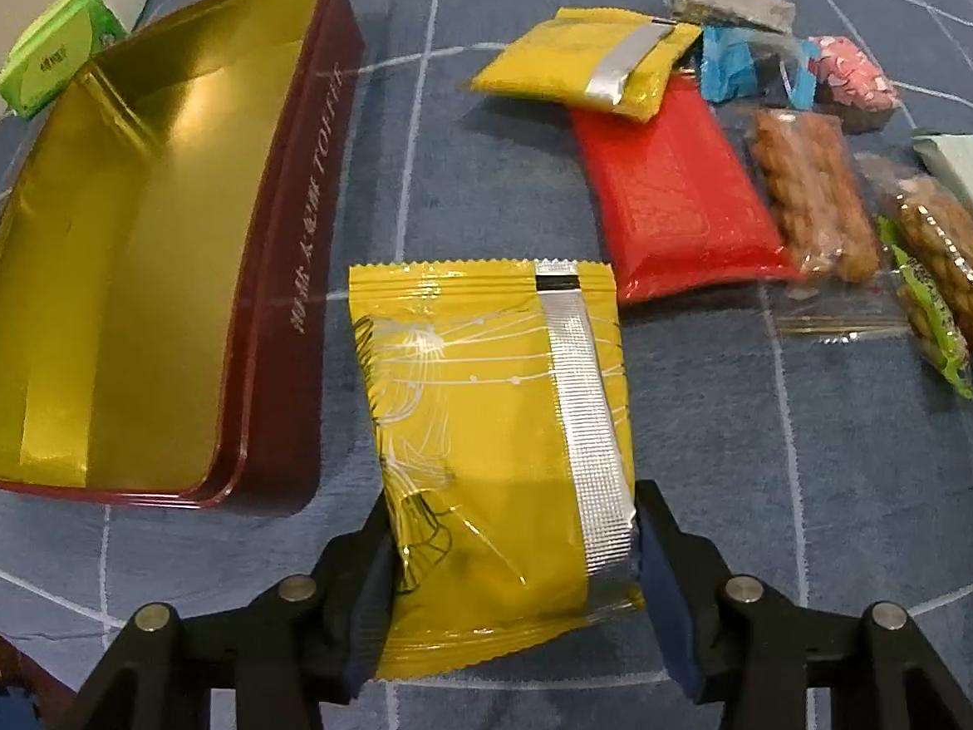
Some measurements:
With respect to the yellow snack packet at (x=494, y=411), where is the blue wrapper at (x=737, y=61) in depth from the camera: closer or farther?
[a] farther
[b] closer
Answer: a
For grasp planning: is the width of the yellow snack packet at (x=494, y=411) more than 0.02 meters?
[a] Yes
[b] No
Answer: a
Left or right: which way does the red packet at (x=669, y=203) travel to reach the yellow snack packet at (x=494, y=411) in this shot?
[a] left
[b] right
Answer: a
Is the blue wrapper at (x=737, y=61) sitting left or right of the open toffee tin at (x=297, y=278) in the photo?
[a] left
[b] right
Answer: b
To reach the open toffee tin at (x=297, y=278) in this image, which way should the yellow snack packet at (x=494, y=411) go vertically?
[a] down
[b] up
Answer: b
The direction from the red packet at (x=669, y=203) to the blue wrapper at (x=737, y=61) in the image: down or up?
[a] down
[b] up
Answer: b
